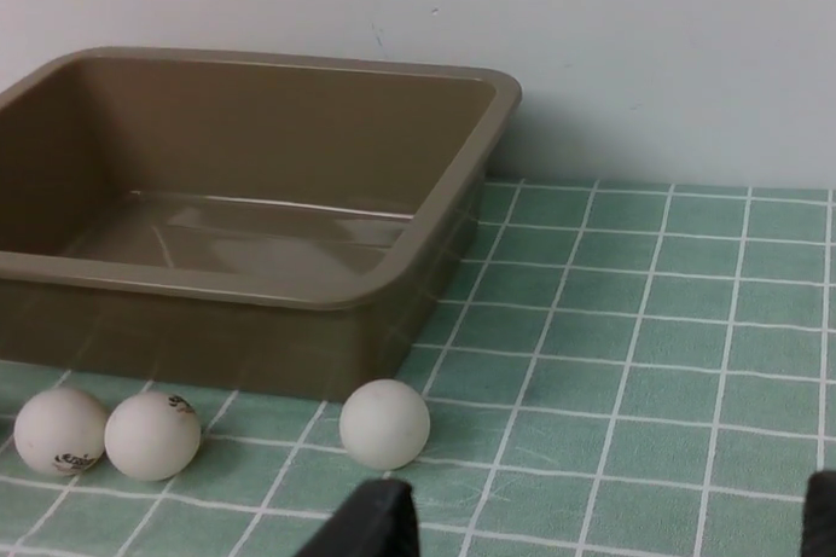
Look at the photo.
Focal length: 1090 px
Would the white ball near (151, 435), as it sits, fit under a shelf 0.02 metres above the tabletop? Nope
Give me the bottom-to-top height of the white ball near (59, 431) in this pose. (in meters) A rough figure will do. Approx. 0.04 metres
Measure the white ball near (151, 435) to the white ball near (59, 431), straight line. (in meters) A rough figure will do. Approx. 0.04 metres
